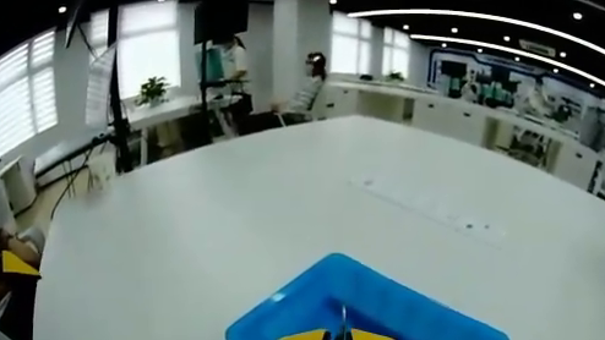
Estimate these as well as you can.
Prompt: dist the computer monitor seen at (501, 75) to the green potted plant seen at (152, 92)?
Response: 5803 mm

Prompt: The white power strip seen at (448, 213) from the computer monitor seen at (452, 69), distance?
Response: 5456 mm

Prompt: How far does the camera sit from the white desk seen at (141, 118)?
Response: 1515 mm

